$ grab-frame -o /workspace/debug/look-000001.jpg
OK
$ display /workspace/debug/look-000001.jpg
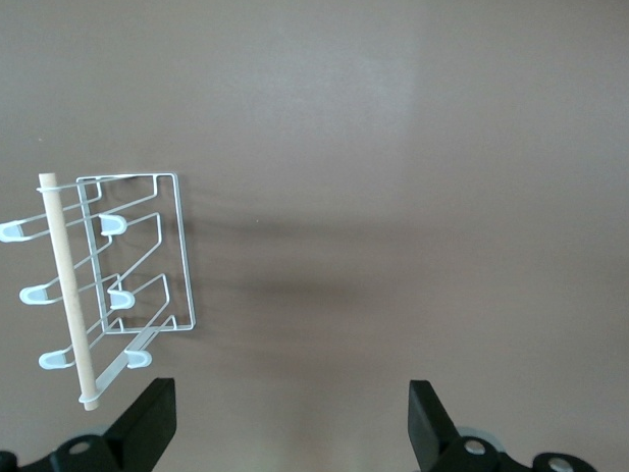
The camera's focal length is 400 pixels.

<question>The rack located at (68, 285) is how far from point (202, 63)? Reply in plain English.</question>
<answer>Best guess: 303 mm.</answer>
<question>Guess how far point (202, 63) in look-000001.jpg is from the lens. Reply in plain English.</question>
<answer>Depth: 494 mm.</answer>
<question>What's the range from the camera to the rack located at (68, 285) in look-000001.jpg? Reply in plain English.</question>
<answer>About 390 mm.</answer>
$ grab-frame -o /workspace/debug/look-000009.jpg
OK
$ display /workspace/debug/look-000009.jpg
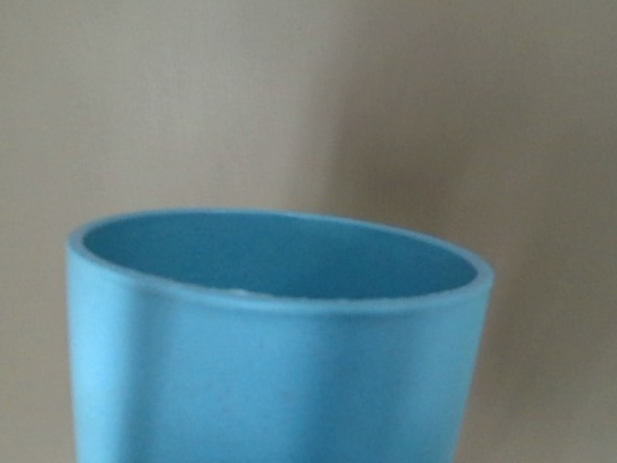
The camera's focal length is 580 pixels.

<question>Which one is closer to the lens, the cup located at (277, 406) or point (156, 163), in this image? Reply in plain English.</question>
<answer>The cup located at (277, 406) is closer.</answer>
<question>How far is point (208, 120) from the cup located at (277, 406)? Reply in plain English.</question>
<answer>They're about 304 mm apart.</answer>
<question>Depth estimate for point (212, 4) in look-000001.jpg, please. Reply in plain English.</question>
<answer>Roughly 478 mm.</answer>
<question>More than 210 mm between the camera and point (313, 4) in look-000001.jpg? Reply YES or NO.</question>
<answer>YES.</answer>
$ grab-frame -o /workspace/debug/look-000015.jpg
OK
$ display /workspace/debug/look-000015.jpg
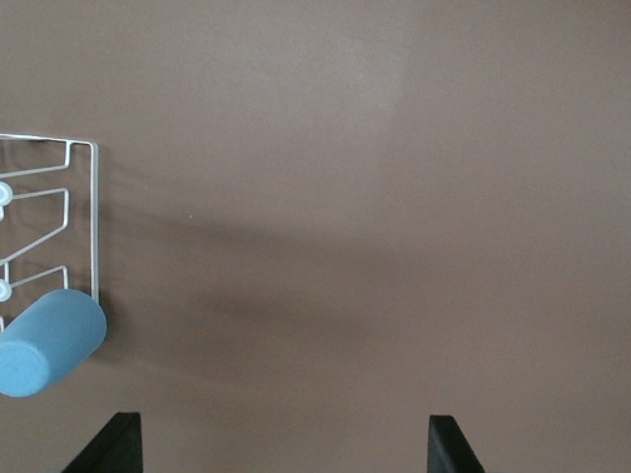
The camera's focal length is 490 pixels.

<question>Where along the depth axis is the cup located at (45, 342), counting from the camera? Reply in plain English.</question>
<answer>Close to 422 mm.</answer>
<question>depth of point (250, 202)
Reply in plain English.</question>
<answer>About 532 mm.</answer>
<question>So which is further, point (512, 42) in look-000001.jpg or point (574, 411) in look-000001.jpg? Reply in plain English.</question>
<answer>My answer is point (574, 411) in look-000001.jpg.</answer>
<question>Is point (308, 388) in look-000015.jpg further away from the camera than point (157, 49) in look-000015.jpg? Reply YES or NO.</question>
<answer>YES.</answer>
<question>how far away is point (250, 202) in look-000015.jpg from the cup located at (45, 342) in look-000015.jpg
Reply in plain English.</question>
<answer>Best guess: 236 mm.</answer>
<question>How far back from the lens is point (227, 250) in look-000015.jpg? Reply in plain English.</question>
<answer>About 543 mm from the camera.</answer>
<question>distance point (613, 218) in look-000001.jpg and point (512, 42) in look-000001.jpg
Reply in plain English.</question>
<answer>Somewhere around 280 mm.</answer>
